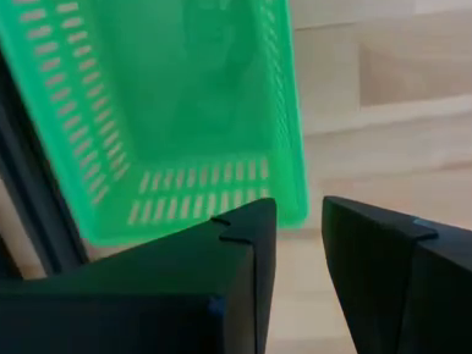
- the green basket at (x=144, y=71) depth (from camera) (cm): 22
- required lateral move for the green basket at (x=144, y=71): left
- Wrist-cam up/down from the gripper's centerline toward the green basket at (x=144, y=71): up
